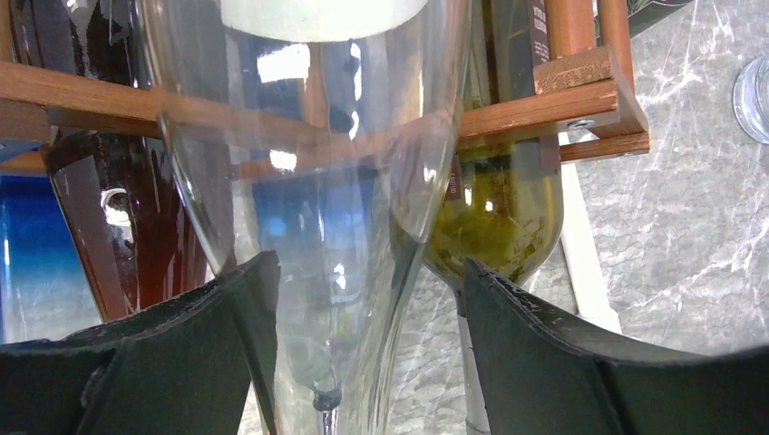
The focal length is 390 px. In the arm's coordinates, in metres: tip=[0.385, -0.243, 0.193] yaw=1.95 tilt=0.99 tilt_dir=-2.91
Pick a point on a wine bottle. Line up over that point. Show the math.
Wine bottle: pixel (501, 212)
Where the gripper would land: (330, 258)
Gap right in the image ≈ 0.059 m
Gap up in the image ≈ 0.023 m
Image right, in the arm's axes = (cos(yaw), sin(yaw)) = (cos(1.95), sin(1.95)) = (-0.370, 0.929)
Image up, in the arm's axes = (-sin(yaw), cos(yaw)) = (-0.929, -0.370)
Move = gap right × image right + gap up × image up = 0.059 × (-0.370, 0.929) + 0.023 × (-0.929, -0.370) = (-0.043, 0.046) m
Target = tip + move = (0.385, -0.243) + (-0.043, 0.046) = (0.342, -0.197) m
Distance to move = √((-0.043)² + 0.046²) = 0.063 m
Already lined up (within 0.02 m)? 0.063 ≥ 0.02, so no
